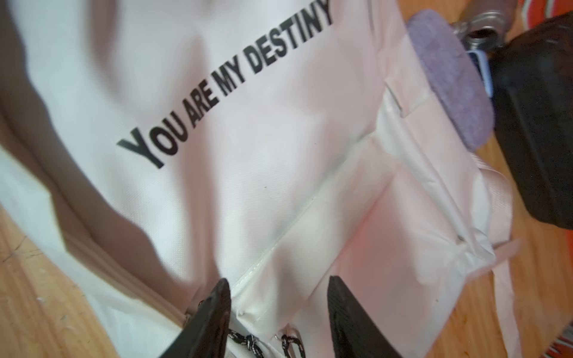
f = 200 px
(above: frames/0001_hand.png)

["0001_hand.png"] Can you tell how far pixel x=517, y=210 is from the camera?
11.7 inches.
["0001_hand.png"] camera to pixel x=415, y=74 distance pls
8.0 inches.
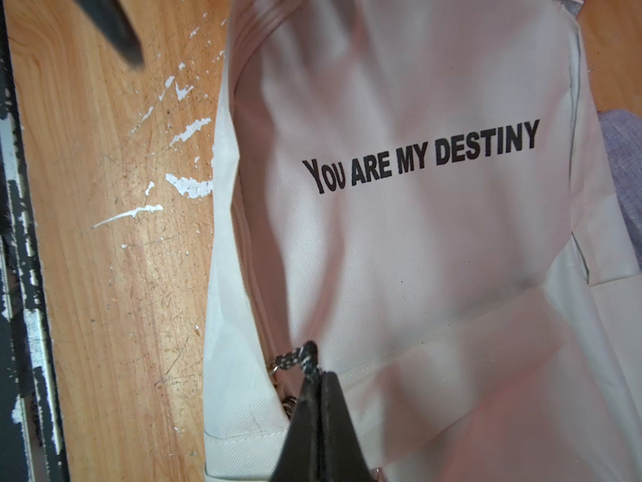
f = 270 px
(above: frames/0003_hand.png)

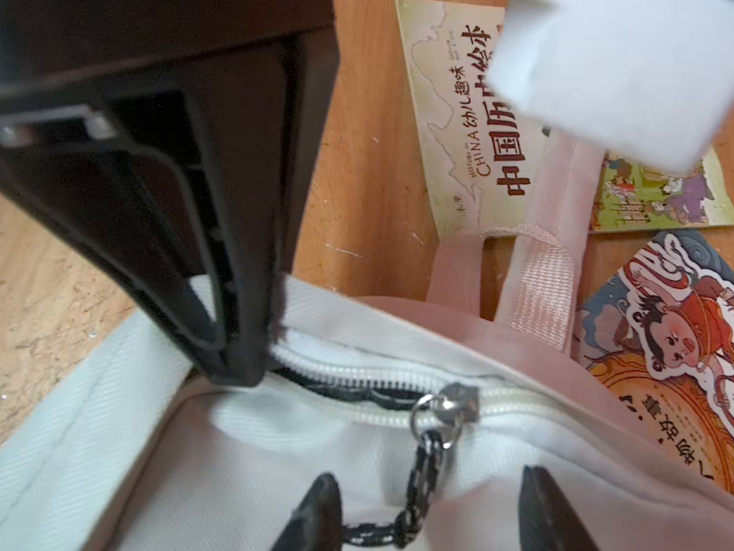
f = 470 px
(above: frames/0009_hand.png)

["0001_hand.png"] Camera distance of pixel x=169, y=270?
5.2 inches.
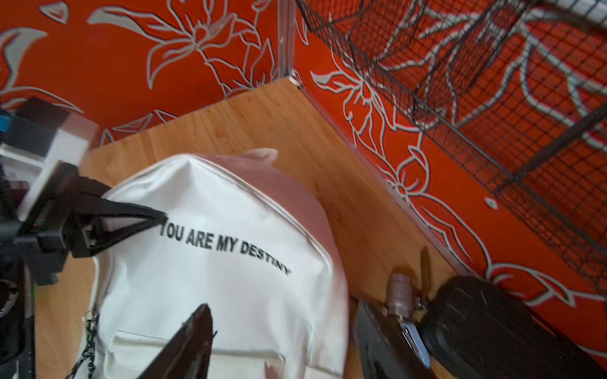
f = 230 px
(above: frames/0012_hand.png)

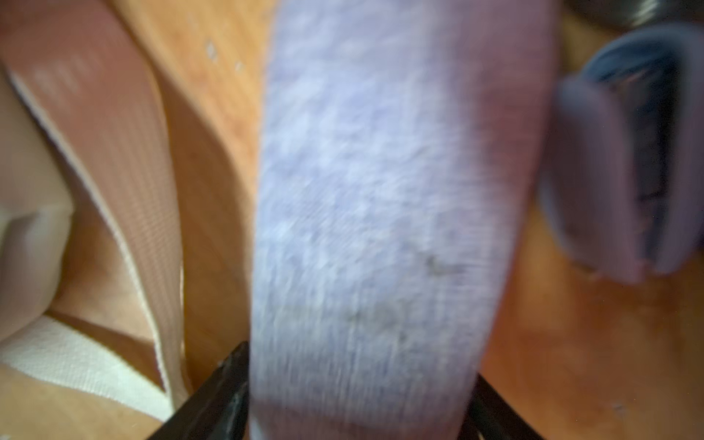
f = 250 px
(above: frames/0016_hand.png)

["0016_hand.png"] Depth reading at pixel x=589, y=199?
2.5 inches.
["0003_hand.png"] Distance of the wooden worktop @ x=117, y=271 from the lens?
8.0 inches.
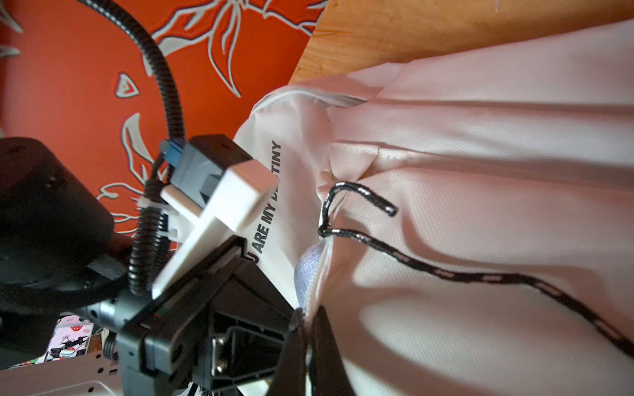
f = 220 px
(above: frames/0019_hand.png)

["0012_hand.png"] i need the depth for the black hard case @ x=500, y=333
14.9 inches.
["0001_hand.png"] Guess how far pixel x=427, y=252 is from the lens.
8.7 inches.
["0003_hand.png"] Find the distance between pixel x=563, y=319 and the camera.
8.3 inches.
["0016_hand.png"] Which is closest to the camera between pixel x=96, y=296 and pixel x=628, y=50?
Pixel x=628, y=50.
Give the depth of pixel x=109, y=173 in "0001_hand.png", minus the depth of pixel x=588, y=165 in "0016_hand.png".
1.9 inches.
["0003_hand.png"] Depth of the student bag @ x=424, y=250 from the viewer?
7.3 inches.
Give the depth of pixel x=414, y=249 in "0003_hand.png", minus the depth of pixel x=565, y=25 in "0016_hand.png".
4.4 inches.
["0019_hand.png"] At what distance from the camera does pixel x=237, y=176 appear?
4.0 inches.
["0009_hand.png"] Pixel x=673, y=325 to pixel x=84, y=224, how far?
11.8 inches.
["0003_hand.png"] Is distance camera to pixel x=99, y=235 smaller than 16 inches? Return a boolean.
True
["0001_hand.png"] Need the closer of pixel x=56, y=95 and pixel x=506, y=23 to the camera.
Pixel x=56, y=95.
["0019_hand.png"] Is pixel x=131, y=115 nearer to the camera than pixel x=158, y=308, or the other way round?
Pixel x=158, y=308.
